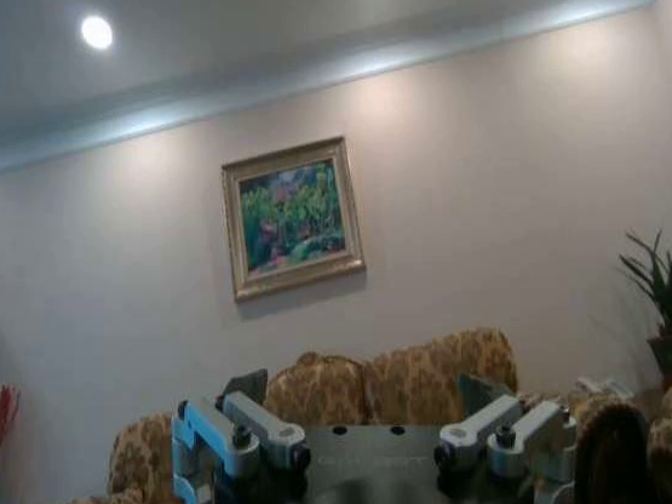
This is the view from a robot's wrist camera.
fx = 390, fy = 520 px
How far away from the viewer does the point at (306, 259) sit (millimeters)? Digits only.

2354

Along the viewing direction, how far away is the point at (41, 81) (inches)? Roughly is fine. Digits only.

90

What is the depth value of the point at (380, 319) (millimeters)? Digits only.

2269

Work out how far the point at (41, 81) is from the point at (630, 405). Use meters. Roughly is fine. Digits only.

3.08

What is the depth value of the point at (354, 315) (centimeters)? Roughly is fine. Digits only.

228

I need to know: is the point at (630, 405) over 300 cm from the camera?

No

